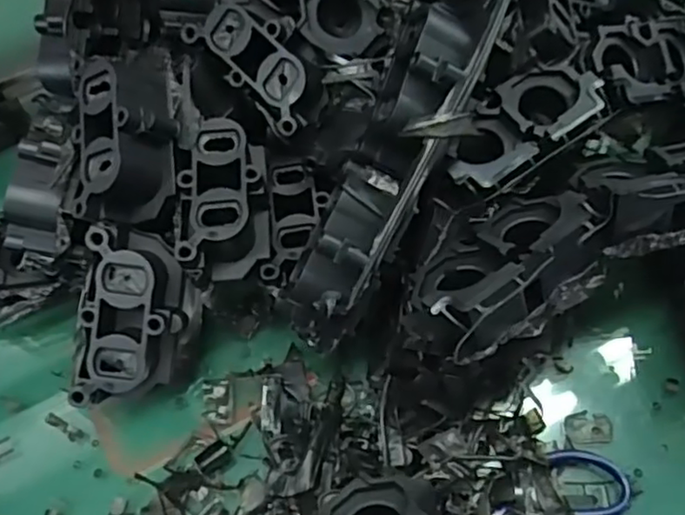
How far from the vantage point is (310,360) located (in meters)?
0.41

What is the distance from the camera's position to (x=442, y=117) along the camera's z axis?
33.8 cm

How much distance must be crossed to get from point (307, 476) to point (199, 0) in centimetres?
31.2

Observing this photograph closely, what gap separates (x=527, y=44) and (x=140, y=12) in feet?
0.86

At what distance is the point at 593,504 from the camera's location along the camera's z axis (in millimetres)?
354

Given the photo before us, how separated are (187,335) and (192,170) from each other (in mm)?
100

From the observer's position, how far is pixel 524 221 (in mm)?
349

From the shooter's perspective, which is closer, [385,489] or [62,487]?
[385,489]

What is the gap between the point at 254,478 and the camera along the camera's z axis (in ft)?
1.18

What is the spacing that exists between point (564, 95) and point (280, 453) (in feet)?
0.87

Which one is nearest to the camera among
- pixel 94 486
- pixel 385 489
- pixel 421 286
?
pixel 385 489

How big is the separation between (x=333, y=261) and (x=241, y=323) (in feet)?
0.35

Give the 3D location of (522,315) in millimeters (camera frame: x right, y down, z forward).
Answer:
(90, 29, 322)

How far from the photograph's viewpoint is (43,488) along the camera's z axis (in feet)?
1.25

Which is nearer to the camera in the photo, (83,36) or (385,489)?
(385,489)

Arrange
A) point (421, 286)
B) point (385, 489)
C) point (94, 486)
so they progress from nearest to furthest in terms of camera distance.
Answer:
point (385, 489) < point (421, 286) < point (94, 486)

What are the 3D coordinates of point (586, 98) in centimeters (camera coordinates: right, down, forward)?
(13.6, -8.9, 36.1)

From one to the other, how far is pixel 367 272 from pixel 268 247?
0.07 meters

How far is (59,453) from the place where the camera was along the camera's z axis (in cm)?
39.0

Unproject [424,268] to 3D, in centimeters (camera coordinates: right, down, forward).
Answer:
(4.4, 0.6, 34.4)

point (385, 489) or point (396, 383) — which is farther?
point (396, 383)

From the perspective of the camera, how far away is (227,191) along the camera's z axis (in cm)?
36.1

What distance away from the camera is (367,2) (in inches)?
15.07
